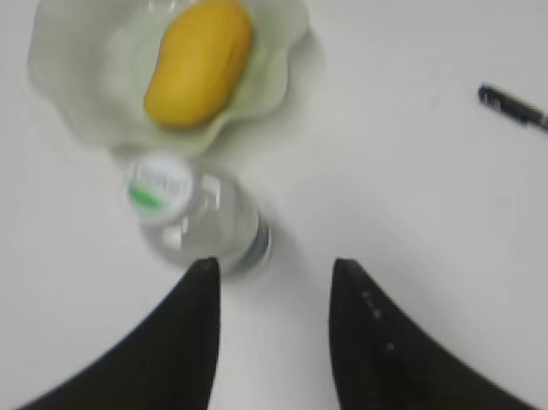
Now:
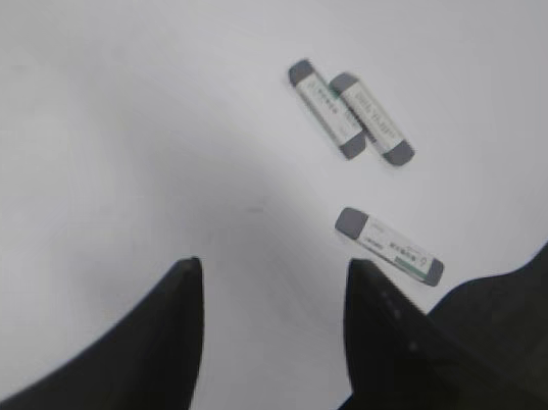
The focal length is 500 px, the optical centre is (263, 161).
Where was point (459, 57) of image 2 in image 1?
out of view
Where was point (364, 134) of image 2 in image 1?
out of view
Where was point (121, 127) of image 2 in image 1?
[492, 115]
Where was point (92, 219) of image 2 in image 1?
[472, 175]
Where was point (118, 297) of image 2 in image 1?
[493, 232]
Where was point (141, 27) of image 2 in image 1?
[504, 48]
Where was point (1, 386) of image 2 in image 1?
[412, 276]
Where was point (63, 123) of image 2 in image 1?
[450, 110]
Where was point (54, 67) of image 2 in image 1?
[443, 74]
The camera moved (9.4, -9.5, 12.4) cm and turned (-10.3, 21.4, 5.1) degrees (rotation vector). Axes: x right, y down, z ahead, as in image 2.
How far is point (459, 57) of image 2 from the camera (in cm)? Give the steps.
Match in image 1: out of view, so can't triangulate
Depth by eye ≈ 33.4 cm
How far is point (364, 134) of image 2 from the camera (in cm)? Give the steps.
Match in image 1: out of view, so can't triangulate
Depth by eye ≈ 30.7 cm
